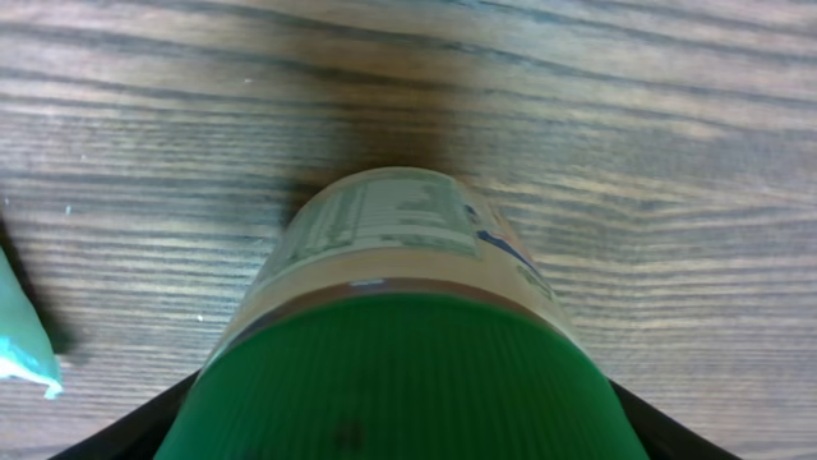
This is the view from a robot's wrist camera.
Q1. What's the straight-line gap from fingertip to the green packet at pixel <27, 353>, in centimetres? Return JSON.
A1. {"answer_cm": 10.5}

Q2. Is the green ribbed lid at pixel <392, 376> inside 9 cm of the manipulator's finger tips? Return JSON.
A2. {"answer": true}

